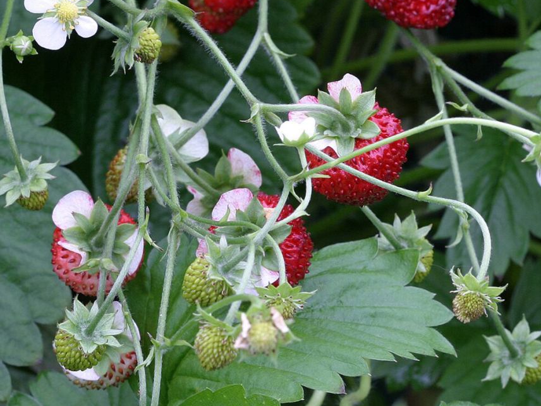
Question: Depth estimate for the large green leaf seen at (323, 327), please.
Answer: Roughly 18.1 centimetres from the viewpoint.

